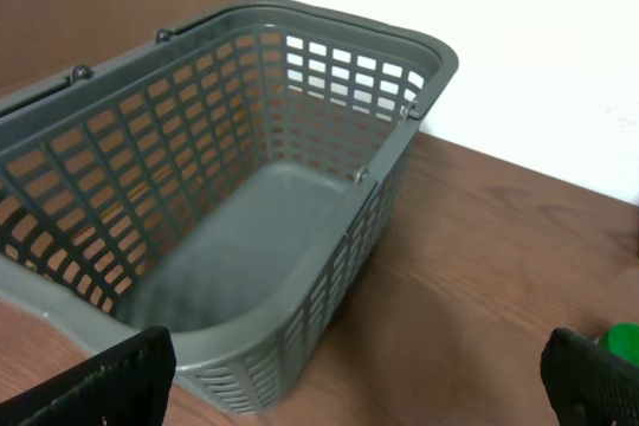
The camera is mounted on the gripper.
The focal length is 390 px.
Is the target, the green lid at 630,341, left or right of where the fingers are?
right
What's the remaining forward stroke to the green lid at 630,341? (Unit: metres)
0.233
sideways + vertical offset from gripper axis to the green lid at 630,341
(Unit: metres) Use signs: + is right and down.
0.291, 0.228
